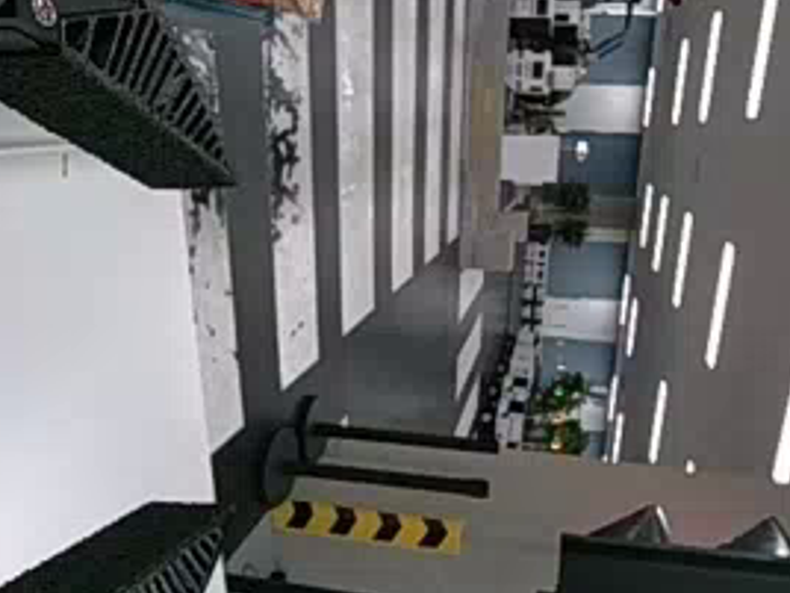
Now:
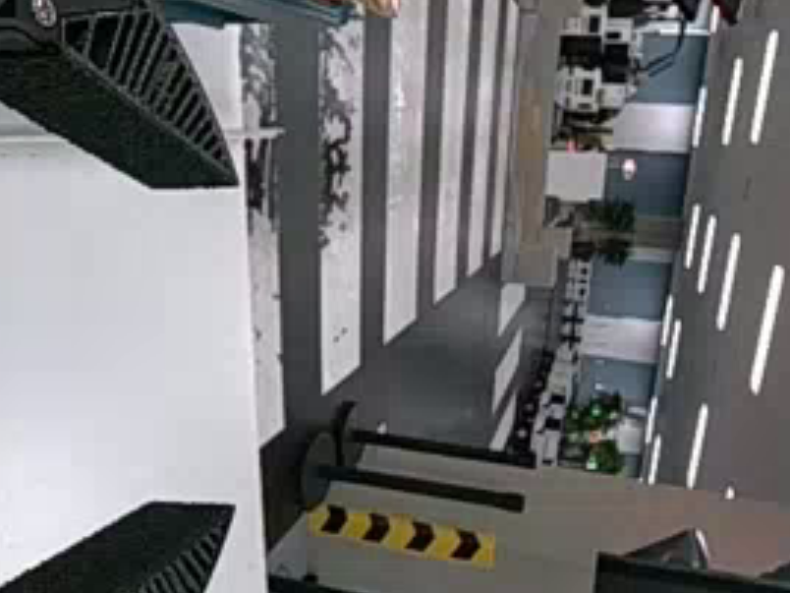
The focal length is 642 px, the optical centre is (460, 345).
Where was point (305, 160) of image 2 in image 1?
[252, 153]
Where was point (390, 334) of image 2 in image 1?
[349, 326]
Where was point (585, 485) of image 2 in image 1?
[547, 467]
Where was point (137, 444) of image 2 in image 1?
[77, 459]
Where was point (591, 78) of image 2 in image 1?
[541, 60]
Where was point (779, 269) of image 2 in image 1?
[730, 246]
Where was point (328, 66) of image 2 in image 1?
[272, 55]
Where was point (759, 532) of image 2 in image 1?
[717, 504]
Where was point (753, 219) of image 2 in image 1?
[703, 198]
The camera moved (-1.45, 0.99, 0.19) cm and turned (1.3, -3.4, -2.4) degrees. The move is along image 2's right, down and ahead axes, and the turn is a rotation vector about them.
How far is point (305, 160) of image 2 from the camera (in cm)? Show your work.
In image 1: (252, 153)
Lens distortion: small
Without the rotation = (252, 153) rotated by (-1.3, 3.4, 2.4) degrees = (302, 164)
Disparity in y = 164 - 160 = 4 px, too small to triangulate
Depth by eye ≈ 226.6 cm
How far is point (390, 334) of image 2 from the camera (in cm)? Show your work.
In image 1: (349, 326)
Lens distortion: small
Without the rotation = (349, 326) rotated by (-1.3, 3.4, 2.4) degrees = (388, 337)
Disparity in y = 337 - 334 = 3 px, too small to triangulate
Depth by eye ≈ 345.9 cm
